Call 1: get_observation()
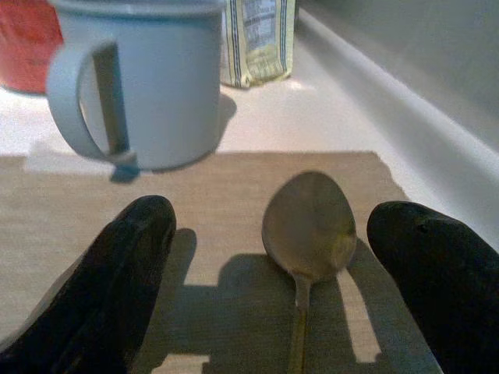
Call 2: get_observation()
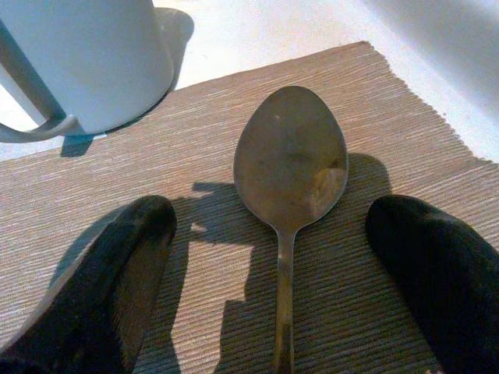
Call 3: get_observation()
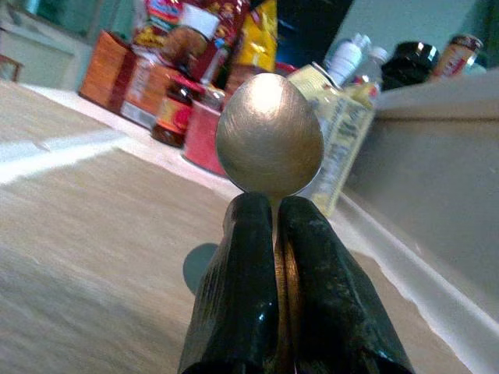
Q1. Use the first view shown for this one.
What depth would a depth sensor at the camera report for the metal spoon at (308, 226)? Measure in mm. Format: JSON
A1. {"value_mm": 146}

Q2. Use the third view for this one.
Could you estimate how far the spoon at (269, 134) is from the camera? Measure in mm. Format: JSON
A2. {"value_mm": 123}

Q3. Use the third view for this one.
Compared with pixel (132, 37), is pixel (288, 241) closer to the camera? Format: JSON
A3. {"value": true}

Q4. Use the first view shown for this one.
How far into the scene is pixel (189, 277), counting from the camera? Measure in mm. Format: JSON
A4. {"value_mm": 123}

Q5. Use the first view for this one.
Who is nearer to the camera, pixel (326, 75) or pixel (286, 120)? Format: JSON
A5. {"value": "pixel (286, 120)"}

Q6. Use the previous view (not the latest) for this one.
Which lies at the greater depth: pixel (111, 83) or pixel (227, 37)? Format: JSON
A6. {"value": "pixel (227, 37)"}

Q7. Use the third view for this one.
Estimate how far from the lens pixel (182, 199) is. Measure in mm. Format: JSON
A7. {"value_mm": 292}

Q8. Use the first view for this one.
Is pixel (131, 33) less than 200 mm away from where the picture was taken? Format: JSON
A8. {"value": true}

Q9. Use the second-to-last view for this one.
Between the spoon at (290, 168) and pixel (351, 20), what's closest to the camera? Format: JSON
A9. {"value": "spoon at (290, 168)"}

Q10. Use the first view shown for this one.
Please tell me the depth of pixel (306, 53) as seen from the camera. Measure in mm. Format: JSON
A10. {"value_mm": 359}

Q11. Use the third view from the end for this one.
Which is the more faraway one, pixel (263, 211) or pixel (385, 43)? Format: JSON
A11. {"value": "pixel (385, 43)"}

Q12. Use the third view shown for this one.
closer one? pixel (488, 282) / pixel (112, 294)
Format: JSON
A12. {"value": "pixel (112, 294)"}

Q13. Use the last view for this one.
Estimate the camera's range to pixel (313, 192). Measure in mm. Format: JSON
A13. {"value_mm": 491}

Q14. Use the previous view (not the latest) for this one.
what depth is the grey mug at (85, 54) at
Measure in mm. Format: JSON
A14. {"value_mm": 119}

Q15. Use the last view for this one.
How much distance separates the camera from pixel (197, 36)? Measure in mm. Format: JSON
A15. {"value_mm": 526}

